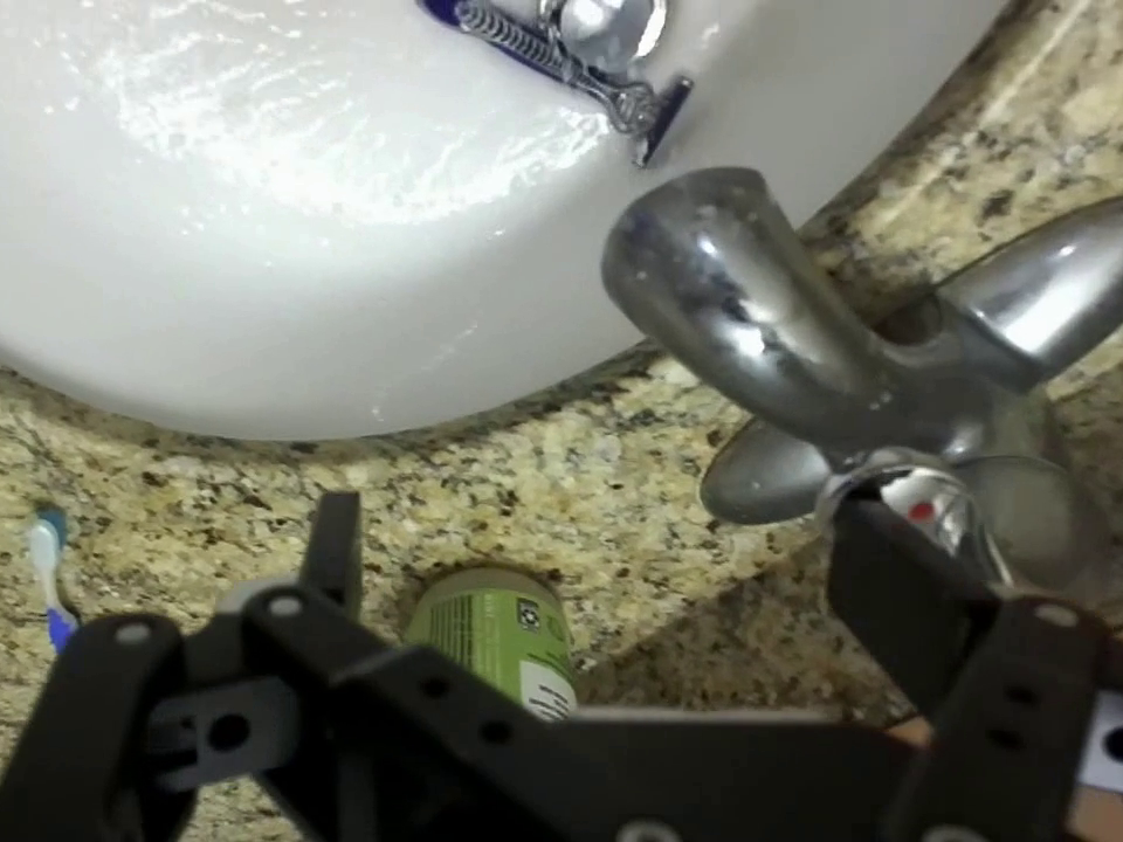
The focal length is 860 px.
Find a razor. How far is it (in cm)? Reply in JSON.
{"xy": [522, 46], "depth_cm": 34.8}
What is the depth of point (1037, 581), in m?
0.214
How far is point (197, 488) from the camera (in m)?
0.330
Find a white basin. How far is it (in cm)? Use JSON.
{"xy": [183, 281], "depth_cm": 36.1}
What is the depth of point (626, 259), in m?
0.189
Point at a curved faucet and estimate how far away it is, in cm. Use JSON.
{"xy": [791, 340], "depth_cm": 18.6}
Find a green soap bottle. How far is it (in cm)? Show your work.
Pixel: (498, 636)
Endpoints: (427, 586), (575, 667)
Apparent size = √((575 − 427)² + (667 − 586)²) = 169 px
Physical size ≈ 6.7 cm
Depth = focal length × physical size / apparent size = 860 × 6.7 / 169 = 34.1 cm
